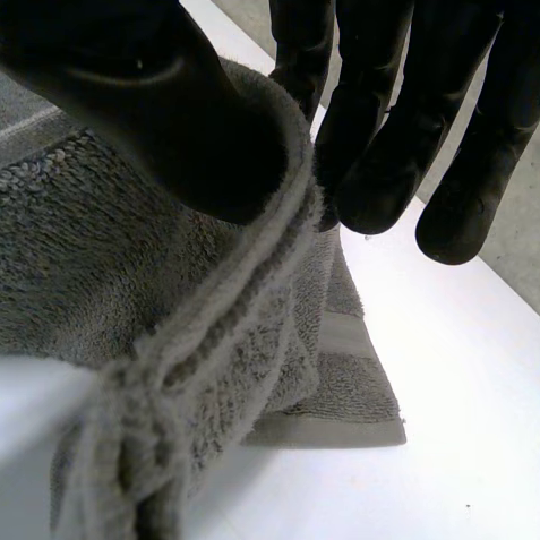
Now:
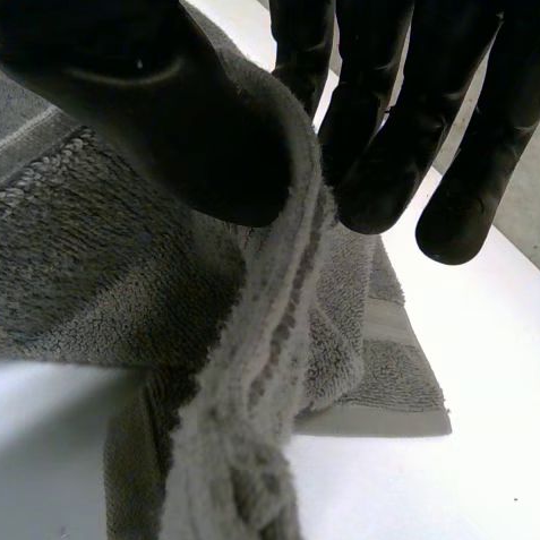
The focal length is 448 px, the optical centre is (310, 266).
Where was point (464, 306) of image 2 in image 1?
[425, 317]
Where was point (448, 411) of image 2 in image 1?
[403, 421]
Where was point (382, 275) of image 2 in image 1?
[341, 289]
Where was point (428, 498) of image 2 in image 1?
[380, 507]
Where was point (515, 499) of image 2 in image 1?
[467, 506]
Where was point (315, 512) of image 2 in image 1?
[265, 524]
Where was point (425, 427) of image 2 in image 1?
[379, 437]
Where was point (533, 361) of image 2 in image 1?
[492, 370]
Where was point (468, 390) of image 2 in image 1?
[424, 399]
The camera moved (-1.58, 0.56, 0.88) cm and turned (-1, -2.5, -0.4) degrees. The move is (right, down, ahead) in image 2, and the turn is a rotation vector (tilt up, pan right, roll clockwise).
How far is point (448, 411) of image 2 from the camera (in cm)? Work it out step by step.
Same point in image 1: (403, 421)
Lens distortion: small
Corrected for the turn = (403, 421) rotated by (1, 2.5, 0.4) degrees = (422, 415)
Shift in x = 422 - 448 = -26 px
Pixels from centre = 422 - 310 = 112 px
Depth = (focal length * move right - pixels from centre * move ahead) / shift = (448 * (-1.58) - 112 * 0.88) / (-26) = (-707.84 - 98.56) / (-26) = -806.4 / (-26) = 31.0 cm
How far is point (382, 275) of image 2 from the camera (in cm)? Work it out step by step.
Same point in image 1: (341, 289)
Lens distortion: small
Corrected for the turn = (341, 289) rotated by (1, 2.5, 0.4) degrees = (361, 282)
Shift in x = 361 - 382 = -21 px
Pixels from centre = 361 - 310 = 51 px
Depth = (focal length * move right - pixels from centre * move ahead) / shift = (448 * (-1.58) - 51 * 0.88) / (-21) = (-707.84 - 44.88) / (-21) = -752.72 / (-21) = 35.8 cm
